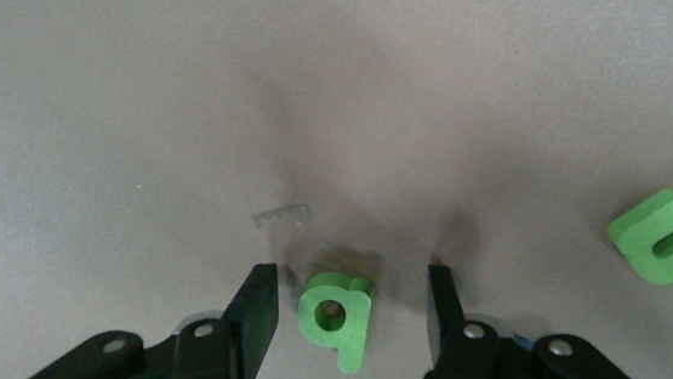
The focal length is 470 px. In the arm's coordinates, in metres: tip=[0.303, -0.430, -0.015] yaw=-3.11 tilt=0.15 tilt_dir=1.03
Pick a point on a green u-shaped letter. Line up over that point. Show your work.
Green u-shaped letter: at (666, 236)
Spot straight below the gripper: (350, 308)
Gap right in the picture ≈ 0.100 m
Gap up in the picture ≈ 0.031 m
Picture right, in the arm's axes = (cos(yaw), sin(yaw)) = (cos(-3.11), sin(-3.11)) = (-1.000, -0.032)
Picture up, in the arm's axes = (-sin(yaw), cos(yaw)) = (0.032, -1.000)
Move = gap right · picture right + gap up · picture up = 0.100 · (-1.000, -0.032) + 0.031 · (0.032, -1.000) = (-0.099, -0.034) m
Goal = tip + move = (0.303, -0.430) + (-0.099, -0.034) = (0.204, -0.464) m
Distance to move = √((-0.099)² + (-0.034)²) = 0.105 m
Lined up before moving (within 0.02 m)? 0.105 ≥ 0.02, so no
